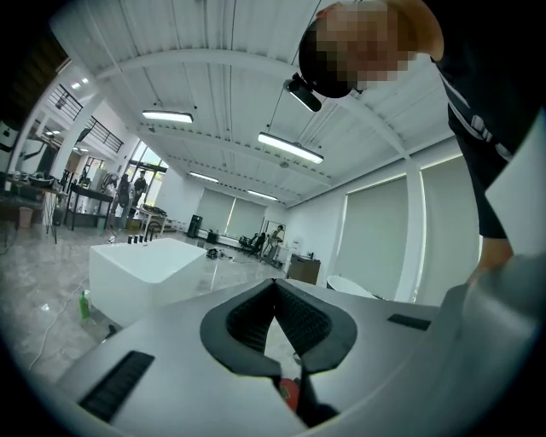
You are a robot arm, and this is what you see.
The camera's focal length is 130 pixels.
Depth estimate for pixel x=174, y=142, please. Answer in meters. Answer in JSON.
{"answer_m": 2.91}
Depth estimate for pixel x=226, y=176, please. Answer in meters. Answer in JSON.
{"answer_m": 4.54}
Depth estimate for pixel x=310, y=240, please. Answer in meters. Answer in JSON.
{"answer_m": 3.77}
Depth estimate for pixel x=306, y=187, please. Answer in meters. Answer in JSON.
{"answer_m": 4.14}
